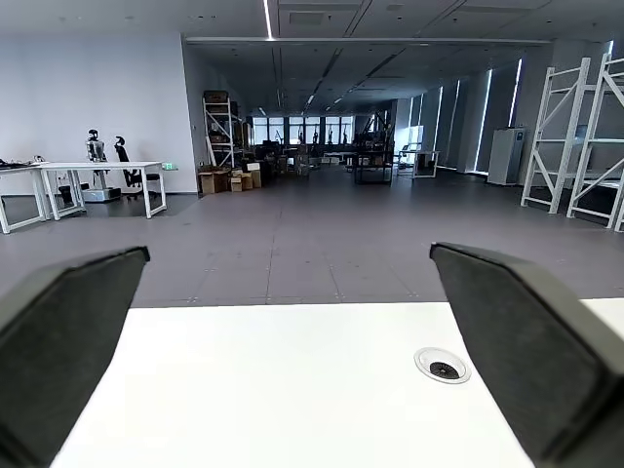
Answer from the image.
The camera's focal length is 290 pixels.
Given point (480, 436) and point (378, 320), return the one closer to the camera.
point (480, 436)
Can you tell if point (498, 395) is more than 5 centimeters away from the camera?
Yep
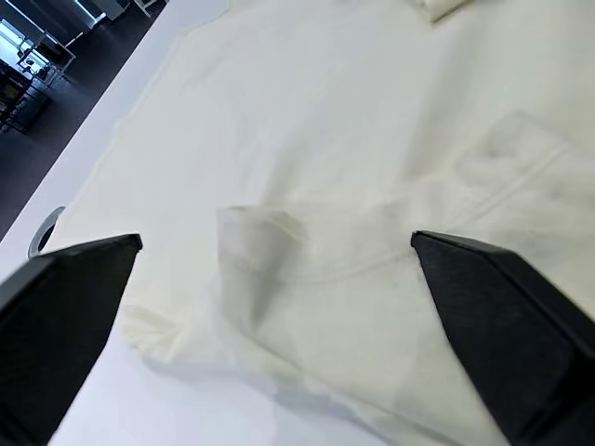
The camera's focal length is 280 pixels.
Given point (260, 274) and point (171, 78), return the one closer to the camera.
point (260, 274)
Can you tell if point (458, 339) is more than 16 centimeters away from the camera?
Nope
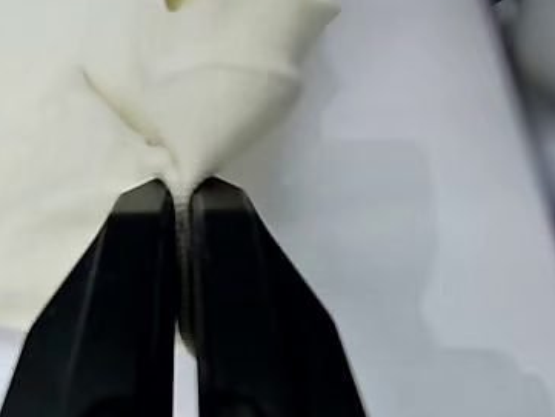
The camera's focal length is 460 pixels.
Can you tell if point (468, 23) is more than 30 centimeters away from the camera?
Nope
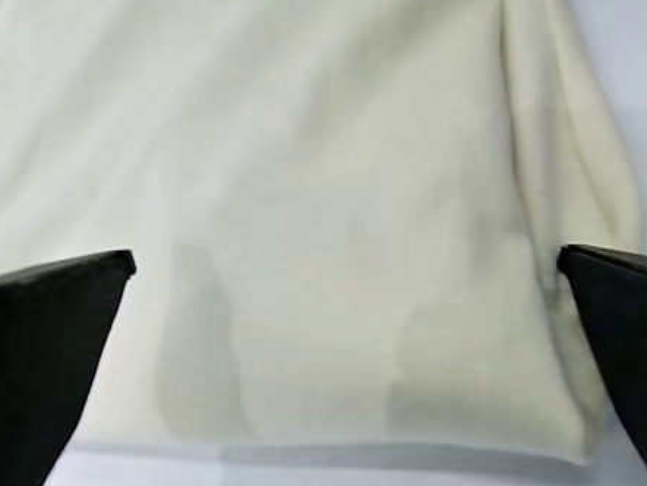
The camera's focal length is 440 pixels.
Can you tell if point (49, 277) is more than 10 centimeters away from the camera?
Nope
